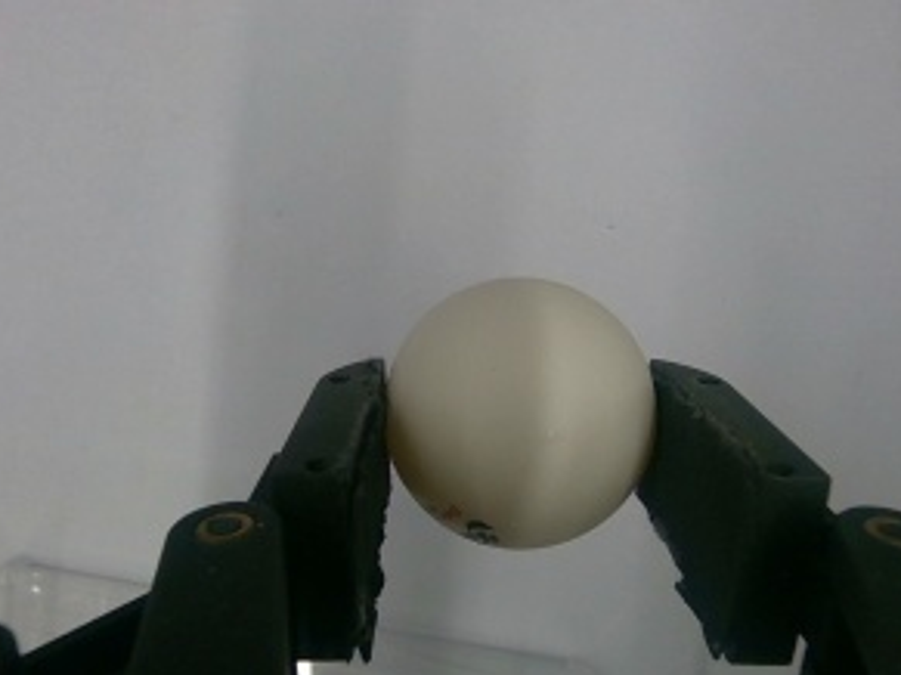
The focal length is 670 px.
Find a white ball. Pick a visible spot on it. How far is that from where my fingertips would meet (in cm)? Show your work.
Where the fingertips would meet: at (515, 416), depth: about 11.4 cm
White ball: at (518, 413), depth: about 7.7 cm
Ahead = object depth - fingertip depth = 7.7 - 11.4 = -3.7 cm
Right of the fingertips: about -0.3 cm
Down from the fingertips: about -0.3 cm
Distance = sqrt(ahead^2 + right^2 + down^2) = sqrt((-3.7)^2 + (-0.3)^2 + (-0.3)^2) = 3.7 cm
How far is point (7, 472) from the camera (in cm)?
29.1
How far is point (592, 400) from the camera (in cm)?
7.8
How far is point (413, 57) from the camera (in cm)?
25.2
